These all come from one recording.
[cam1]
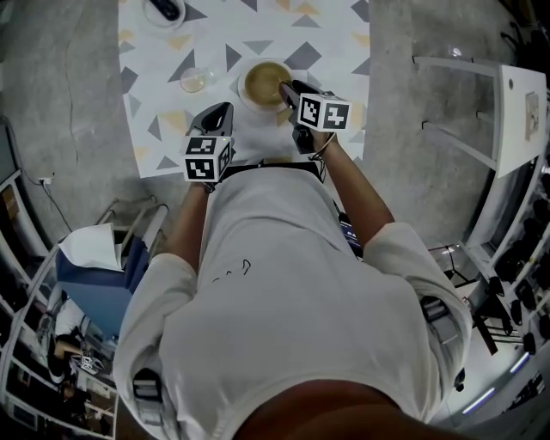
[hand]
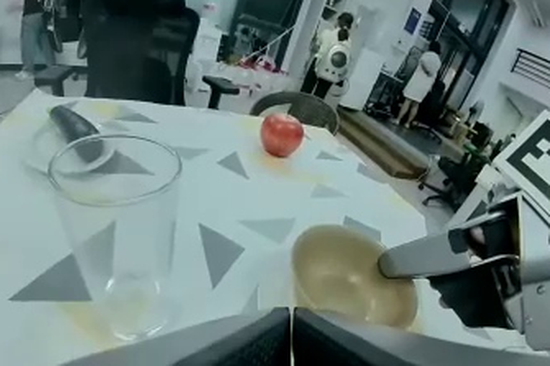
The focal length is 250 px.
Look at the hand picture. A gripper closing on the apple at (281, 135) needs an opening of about 7.5cm.
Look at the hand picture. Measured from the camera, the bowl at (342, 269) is 22.2cm away.
